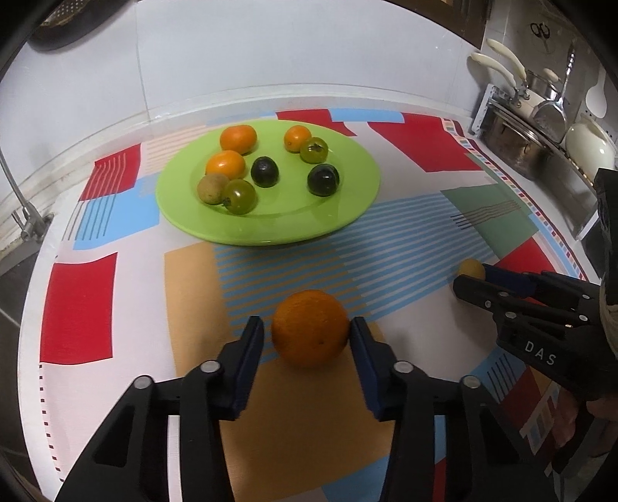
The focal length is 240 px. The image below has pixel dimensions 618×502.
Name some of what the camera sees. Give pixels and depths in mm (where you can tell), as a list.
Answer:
- green plate (348, 201): 188 mm
- cloth (77, 301)

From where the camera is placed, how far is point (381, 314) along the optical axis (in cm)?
14.6

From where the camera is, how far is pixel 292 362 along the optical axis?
108 millimetres

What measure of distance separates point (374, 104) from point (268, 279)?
374 millimetres

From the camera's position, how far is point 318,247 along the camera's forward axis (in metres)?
0.176

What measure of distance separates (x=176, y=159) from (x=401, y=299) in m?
0.253

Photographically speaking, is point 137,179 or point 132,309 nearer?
point 132,309

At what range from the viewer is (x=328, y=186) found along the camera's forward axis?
0.189 meters

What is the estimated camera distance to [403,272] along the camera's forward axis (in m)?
0.168

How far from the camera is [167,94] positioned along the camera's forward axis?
8.89 inches

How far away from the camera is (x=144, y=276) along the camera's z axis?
0.149 m

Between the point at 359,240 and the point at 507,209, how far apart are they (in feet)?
0.882

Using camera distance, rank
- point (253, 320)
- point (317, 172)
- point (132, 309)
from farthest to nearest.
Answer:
point (317, 172) > point (132, 309) > point (253, 320)

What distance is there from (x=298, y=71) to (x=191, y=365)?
1.265 feet

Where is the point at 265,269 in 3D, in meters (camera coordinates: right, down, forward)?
(-0.028, 0.005, 0.161)

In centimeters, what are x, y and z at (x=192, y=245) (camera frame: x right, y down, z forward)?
(-8.8, -1.3, 16.9)

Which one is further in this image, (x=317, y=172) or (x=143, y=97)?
(x=143, y=97)

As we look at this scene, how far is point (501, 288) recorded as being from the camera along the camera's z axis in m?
0.115
